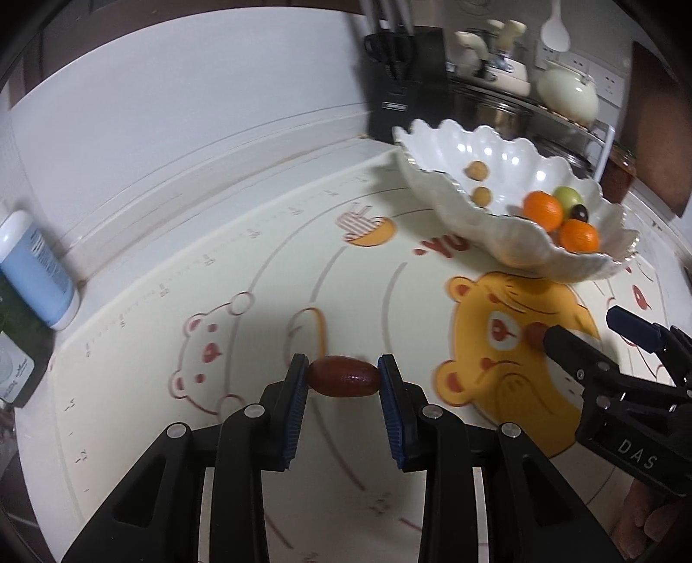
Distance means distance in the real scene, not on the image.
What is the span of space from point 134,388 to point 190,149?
0.890 feet

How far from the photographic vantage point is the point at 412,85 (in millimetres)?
306

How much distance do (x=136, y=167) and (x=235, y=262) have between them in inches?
7.37

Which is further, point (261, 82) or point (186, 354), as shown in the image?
point (261, 82)

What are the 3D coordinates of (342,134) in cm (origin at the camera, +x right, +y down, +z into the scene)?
(0.0, -27.2, 39.4)

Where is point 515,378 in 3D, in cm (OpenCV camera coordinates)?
(10.9, 5.3, 13.6)

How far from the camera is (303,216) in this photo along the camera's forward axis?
9.73 inches

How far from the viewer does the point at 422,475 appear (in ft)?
0.35

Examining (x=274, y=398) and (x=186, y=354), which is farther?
(x=186, y=354)

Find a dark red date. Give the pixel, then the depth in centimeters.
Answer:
(344, 376), 11.1 centimeters

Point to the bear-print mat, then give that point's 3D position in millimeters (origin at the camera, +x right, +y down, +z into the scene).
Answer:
[260,277], at (-63, -12, 196)

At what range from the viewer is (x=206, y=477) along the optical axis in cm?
9.4

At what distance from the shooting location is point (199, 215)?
0.26 meters

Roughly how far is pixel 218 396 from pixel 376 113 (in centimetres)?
45.8

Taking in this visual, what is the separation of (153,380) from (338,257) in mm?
167

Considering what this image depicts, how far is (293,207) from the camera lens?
0.26 meters

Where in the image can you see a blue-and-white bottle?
(37, 269)

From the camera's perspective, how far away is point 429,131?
272mm

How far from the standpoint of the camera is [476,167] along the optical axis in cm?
27.8

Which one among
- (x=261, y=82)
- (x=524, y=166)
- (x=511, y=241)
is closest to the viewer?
(x=511, y=241)

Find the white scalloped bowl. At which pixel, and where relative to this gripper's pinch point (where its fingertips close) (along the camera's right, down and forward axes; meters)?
[437, 156], offset (0.116, -0.202, 0.148)
